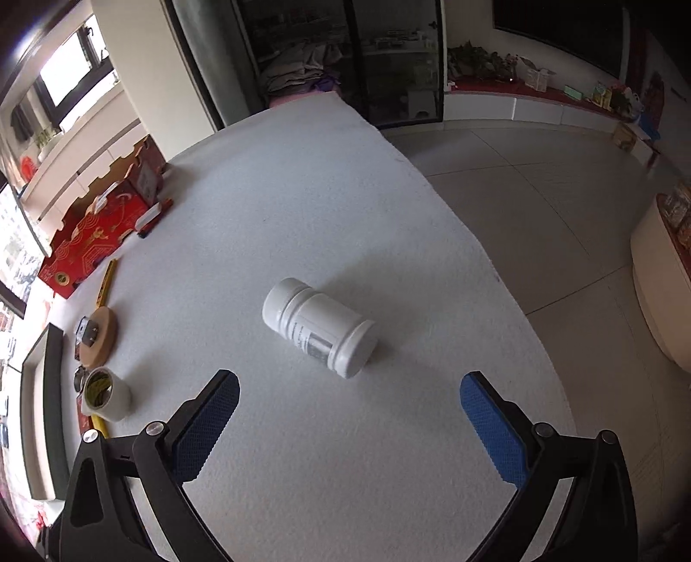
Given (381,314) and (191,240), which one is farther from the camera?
(191,240)

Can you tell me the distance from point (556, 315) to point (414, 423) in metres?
0.771

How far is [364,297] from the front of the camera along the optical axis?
0.198m

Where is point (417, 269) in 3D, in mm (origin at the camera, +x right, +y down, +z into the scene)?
(53, -20, 202)

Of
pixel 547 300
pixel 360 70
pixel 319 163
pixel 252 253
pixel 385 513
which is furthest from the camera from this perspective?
pixel 360 70

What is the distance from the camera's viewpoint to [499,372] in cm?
15.3

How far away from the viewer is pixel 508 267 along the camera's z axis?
0.741 meters

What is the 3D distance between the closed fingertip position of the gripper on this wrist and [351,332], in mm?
23

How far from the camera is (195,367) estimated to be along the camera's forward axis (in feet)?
0.623

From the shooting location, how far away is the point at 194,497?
13.4 cm

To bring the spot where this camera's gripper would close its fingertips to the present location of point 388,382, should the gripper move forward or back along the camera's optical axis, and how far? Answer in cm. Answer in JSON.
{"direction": "forward", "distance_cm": 3.5}

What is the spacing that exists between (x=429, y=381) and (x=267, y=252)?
0.576 ft

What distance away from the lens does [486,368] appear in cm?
15.7

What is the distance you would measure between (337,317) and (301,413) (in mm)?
71

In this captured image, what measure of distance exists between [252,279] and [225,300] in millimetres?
31

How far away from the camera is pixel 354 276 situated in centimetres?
20.8

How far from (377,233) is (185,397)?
0.216 metres

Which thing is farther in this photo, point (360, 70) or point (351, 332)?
point (360, 70)

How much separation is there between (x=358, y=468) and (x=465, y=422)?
73 millimetres

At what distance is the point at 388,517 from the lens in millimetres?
120

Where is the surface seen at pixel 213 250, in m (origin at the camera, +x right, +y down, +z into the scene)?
(-0.143, -0.048, 0.253)

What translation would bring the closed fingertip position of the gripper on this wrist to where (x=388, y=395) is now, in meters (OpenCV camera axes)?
(0.024, 0.027, 0.031)

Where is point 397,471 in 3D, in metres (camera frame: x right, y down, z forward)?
(0.030, 0.107, 0.135)

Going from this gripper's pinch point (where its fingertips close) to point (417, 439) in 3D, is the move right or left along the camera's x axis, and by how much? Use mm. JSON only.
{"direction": "right", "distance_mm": 41}

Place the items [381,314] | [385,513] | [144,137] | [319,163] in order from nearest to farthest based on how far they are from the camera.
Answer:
[385,513] < [381,314] < [319,163] < [144,137]

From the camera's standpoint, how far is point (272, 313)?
163mm

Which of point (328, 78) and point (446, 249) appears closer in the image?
point (446, 249)
